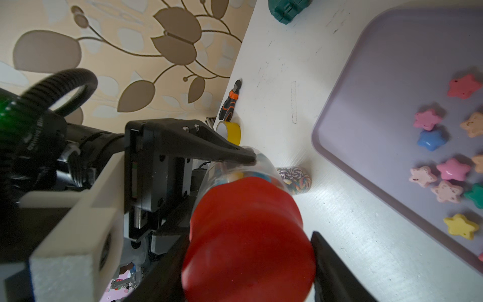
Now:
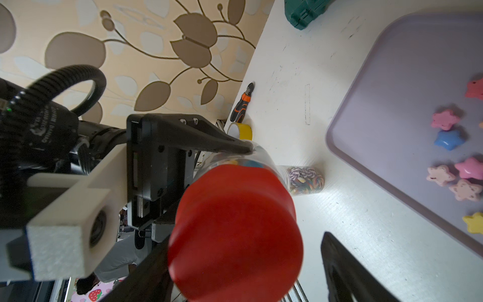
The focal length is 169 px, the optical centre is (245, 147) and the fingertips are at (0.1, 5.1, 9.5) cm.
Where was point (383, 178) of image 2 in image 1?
[367, 178]
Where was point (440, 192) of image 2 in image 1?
[422, 193]
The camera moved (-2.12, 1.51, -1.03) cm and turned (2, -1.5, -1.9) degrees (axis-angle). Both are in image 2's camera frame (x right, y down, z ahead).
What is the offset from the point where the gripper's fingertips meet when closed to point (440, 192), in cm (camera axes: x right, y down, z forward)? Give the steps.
Same point in image 1: (422, 193)
Lens distortion: small
Without the rotation = (422, 193) rotated by (-2, 1.5, 1.9) degrees = (432, 207)
Disparity in y = 207 - 192 = 15 px
Pixels from centre = 207 - 147 = 60 px
Depth = (focal length · move down - pixels from centre · move ahead) / disparity = (169 · 1.51 - 60 · (-1.03)) / 15 = (255.19 - (-61.8)) / 15 = 316.99 / 15 = 21.1 cm
Right of the camera ≈ 24.3 cm
Down from the camera ≈ 5.3 cm
From the fingertips = (right, down, depth) - fingertips = (24.3, 5.3, 21.1) - (0.1, 5.1, 9.5) = (24.2, 0.2, 11.6) cm
Would closing now pinch that exact spot? no
